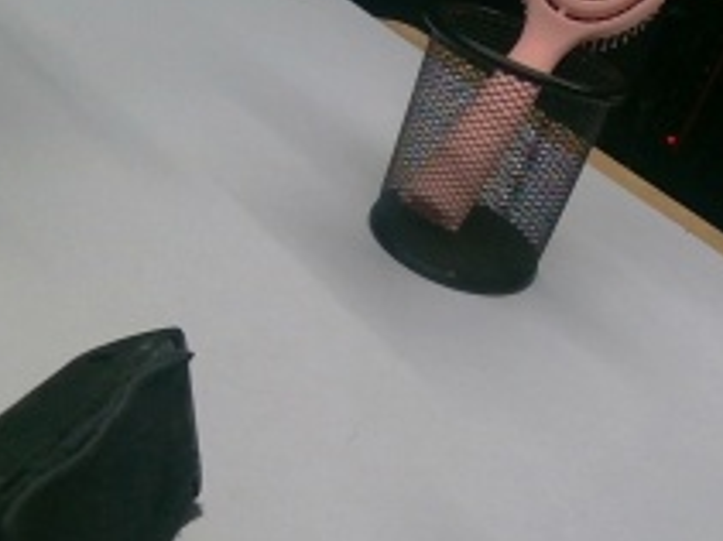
Is the surface at [32, 87] nearer the camera than the surface at [454, 155] is? Yes or no?
No
What distance is the surface at [399, 258] from the camera at, in centimetres?
32.7
Estimate the camera's range to the surface at [155, 299]. I need it in centimetres.
26.3
Which sits in front relative to the camera, the surface at [700, 320] or the surface at [104, 374]?
surface at [104, 374]
distance camera the surface at [210, 409]
I need it in centimetres.
22.6
Measure the straight-line distance from the surface at [155, 299] to the surface at [399, 258]. I need it in centimetres.
10.7
